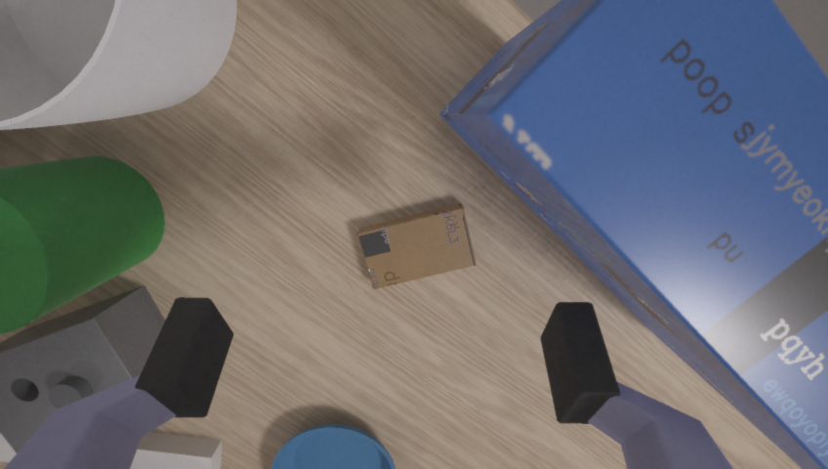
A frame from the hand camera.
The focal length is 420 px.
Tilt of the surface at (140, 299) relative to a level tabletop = 90°
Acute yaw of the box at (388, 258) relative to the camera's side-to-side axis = 14°
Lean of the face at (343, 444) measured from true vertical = 90°
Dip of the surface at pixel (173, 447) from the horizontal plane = 89°
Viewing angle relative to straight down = 16°
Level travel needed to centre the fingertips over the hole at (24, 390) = 18 cm
